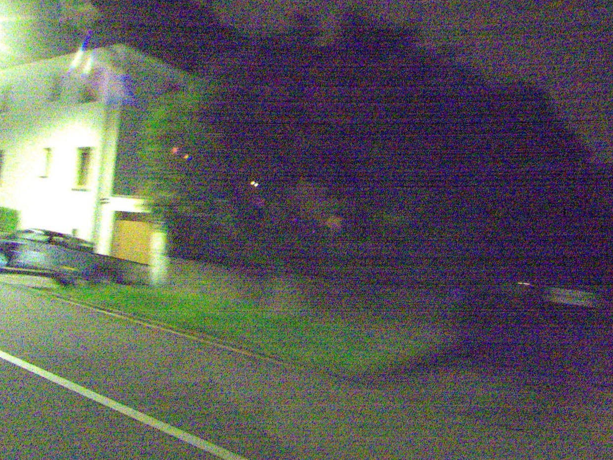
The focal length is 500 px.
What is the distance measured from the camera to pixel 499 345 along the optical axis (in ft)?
27.1

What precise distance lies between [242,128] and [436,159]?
12.5 ft

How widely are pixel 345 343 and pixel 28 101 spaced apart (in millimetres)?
19364

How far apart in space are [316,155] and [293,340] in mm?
3402

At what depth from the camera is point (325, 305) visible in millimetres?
9065

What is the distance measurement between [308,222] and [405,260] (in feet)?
7.61

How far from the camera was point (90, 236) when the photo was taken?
58.5ft

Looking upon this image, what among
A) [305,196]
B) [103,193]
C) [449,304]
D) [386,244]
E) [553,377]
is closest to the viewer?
[553,377]

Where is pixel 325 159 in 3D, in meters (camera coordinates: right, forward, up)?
(0.39, 9.58, 1.28)

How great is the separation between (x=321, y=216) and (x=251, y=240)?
202cm

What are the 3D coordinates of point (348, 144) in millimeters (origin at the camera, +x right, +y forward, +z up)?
(665, 7648, 1248)

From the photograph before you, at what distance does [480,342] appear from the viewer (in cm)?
839

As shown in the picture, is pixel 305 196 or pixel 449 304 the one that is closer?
pixel 449 304

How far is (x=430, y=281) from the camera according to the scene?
7943 mm

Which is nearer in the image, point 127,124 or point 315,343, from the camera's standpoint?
point 315,343

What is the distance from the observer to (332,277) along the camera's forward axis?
9370mm

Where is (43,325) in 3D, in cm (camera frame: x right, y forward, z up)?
(-361, 734, -129)

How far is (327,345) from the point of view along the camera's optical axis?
22.6 feet

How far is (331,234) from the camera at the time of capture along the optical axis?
879 cm

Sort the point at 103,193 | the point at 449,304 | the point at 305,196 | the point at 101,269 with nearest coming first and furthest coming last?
the point at 449,304, the point at 305,196, the point at 101,269, the point at 103,193

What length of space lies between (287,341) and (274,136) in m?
3.76

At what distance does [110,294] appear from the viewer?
9762 mm

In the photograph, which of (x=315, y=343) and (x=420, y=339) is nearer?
(x=315, y=343)
